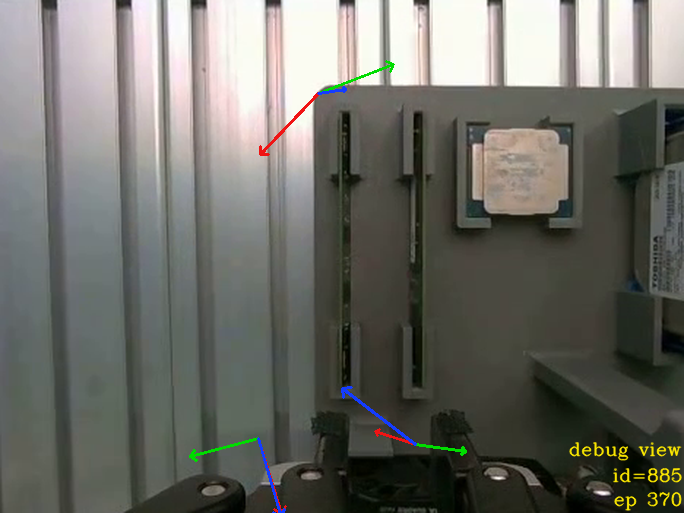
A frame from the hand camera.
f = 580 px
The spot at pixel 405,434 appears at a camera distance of 302 mm.
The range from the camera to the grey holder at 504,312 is 301 mm.
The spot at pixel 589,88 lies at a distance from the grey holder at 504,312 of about 127 mm.
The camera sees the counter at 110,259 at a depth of 313 mm.
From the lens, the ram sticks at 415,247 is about 290 mm away.
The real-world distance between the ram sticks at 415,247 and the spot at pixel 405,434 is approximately 99 mm.
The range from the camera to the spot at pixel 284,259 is 312 mm.
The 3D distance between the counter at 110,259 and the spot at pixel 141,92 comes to 91 mm.
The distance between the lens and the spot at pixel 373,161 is 300 mm.
